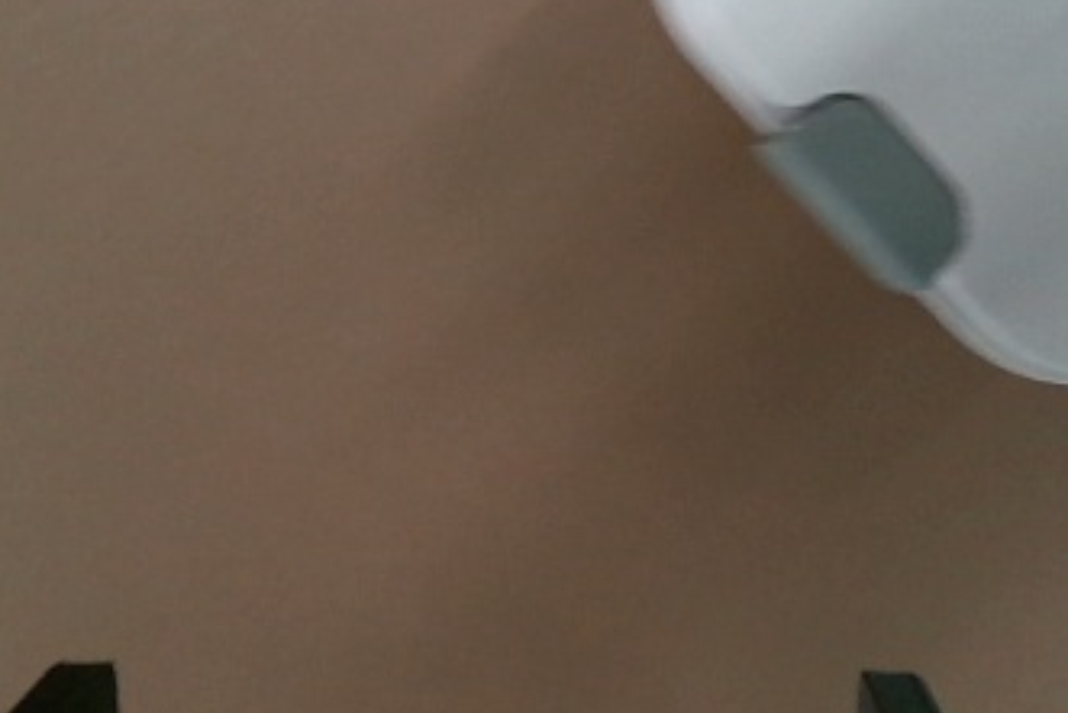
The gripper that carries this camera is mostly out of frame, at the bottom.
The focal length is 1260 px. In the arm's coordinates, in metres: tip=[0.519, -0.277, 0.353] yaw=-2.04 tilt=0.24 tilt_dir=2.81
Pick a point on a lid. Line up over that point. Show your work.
Lid: at (1050, 56)
Spot straight below the gripper: (514, 96)
Error right in the picture ~ 0.156 m
Error up in the picture ~ 0.040 m
Picture right, in the arm's axes = (cos(yaw), sin(yaw)) = (cos(-2.04), sin(-2.04)) = (-0.452, -0.892)
Picture up, in the arm's axes = (-sin(yaw), cos(yaw)) = (0.892, -0.452)
Move = error right * picture right + error up * picture up = 0.156 * (-0.452, -0.892) + 0.040 * (0.892, -0.452) = (-0.035, -0.157) m
Target = tip + move = (0.519, -0.277) + (-0.035, -0.157) = (0.484, -0.434) m
Length of the move = sqrt((-0.035)**2 + (-0.157)**2) = 0.161 m
Lined up to begin with (within 0.02 m)? 0.161 >= 0.02, so no
